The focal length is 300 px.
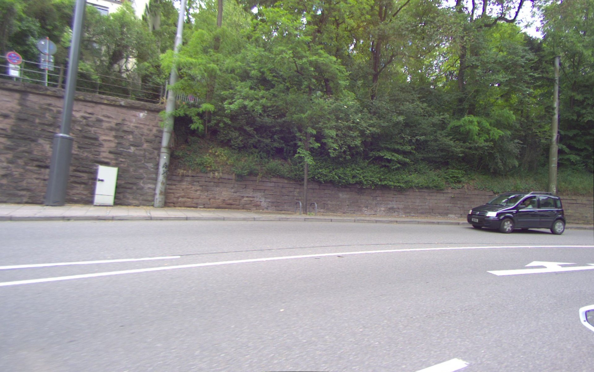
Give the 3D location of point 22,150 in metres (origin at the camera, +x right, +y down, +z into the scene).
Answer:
(-9.45, -1.23, 10.40)

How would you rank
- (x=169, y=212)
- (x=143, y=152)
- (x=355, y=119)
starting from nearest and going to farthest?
(x=169, y=212)
(x=143, y=152)
(x=355, y=119)

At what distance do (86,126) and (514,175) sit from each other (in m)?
22.4

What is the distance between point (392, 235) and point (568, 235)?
689cm

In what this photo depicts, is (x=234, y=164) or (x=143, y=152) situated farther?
(x=234, y=164)

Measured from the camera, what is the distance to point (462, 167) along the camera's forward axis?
18514 millimetres

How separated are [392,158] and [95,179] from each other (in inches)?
536

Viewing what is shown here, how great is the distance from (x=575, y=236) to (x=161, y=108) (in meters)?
15.6

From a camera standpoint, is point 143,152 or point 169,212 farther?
point 143,152

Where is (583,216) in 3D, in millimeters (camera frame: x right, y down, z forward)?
(16520, 1569, 17723)

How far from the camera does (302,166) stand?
12.9 m

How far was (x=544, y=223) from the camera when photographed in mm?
11689

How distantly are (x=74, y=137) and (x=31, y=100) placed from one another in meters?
1.69

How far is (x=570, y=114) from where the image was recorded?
1834 cm

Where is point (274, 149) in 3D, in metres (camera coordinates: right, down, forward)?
(-1.29, -1.97, 16.11)

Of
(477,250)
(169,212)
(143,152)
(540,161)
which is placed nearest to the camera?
(477,250)

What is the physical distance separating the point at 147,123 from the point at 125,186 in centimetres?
261

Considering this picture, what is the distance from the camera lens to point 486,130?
17.3 meters

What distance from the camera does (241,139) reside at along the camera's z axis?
1479 cm

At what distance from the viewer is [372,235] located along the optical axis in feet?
27.9

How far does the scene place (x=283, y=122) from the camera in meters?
15.5

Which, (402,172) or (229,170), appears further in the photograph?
(402,172)

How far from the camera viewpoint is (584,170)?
63.5 feet
